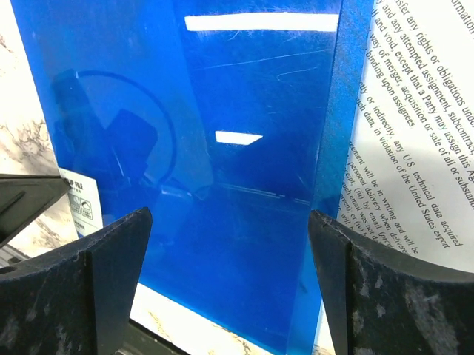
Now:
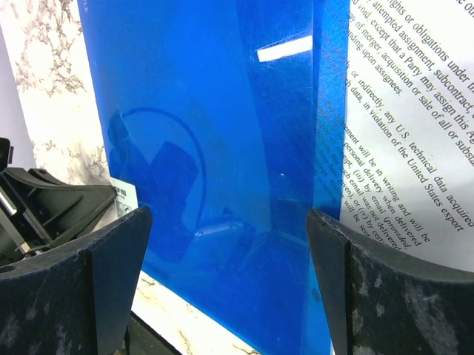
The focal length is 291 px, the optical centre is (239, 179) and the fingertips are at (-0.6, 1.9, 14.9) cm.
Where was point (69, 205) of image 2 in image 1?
[8, 204]
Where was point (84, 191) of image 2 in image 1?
[26, 186]
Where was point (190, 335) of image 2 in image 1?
[163, 316]
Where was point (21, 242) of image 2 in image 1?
out of view
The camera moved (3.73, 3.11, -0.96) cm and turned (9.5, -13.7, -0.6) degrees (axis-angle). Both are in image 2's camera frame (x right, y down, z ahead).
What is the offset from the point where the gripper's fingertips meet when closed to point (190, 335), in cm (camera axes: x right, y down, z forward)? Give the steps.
Same point in image 1: (163, 316)
Lens distortion: small
With the camera's turn undone = (163, 316) rotated by (-9.5, 13.7, 0.6) degrees = (229, 374)
Disparity in x = 229 - 190 = 39 px
Pixels from centre = 229 - 239 = -10 px
Depth = (focal length × move right - pixels from centre × move ahead) / disparity = (291 × 3.73 - (-10) × (-0.96)) / 39 = (1085.43 - 9.6) / 39 = 1075.83 / 39 = 27.6 cm
Right of the camera ≈ -4.7 cm
Down from the camera ≈ 14.9 cm
Offset = (right, down, depth) - fingertips = (-4.7, 14.9, 27.6) - (-0.6, 1.9, 14.9) = (-4.1, 13.0, 12.7) cm
Would closing now pinch that exact spot? no
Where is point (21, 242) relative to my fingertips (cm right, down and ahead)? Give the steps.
Same point in image 1: out of view, so can't triangulate
Depth by eye ≈ 28.4 cm
Right of the camera ≈ -21.6 cm
Down from the camera ≈ 6.2 cm
Offset = (right, down, depth) - fingertips = (-21.6, 6.2, 28.4) - (-0.6, 1.9, 14.9) = (-21.0, 4.3, 13.5) cm
Would closing now pinch that exact spot? no
